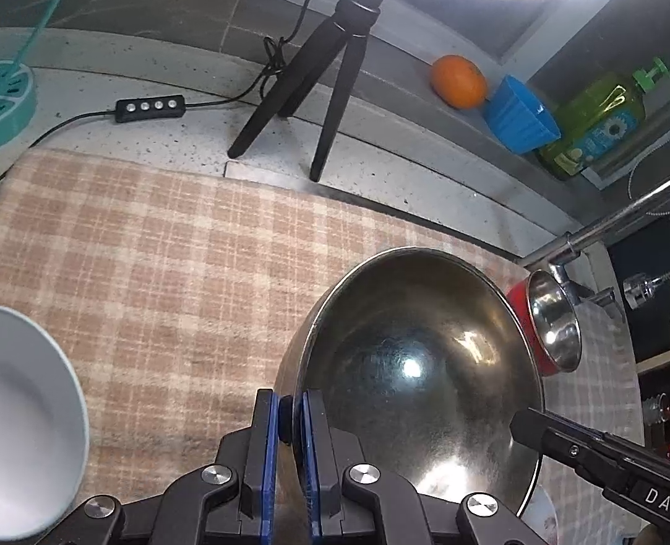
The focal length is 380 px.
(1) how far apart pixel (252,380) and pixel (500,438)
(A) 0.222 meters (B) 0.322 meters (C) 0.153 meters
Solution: C
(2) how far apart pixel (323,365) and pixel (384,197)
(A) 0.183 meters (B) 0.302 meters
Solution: B
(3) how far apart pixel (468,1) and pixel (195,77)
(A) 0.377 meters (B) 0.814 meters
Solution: A
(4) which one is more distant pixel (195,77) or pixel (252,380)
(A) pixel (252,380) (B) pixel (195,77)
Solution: B
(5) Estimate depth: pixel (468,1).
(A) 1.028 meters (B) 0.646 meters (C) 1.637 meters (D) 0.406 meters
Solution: D
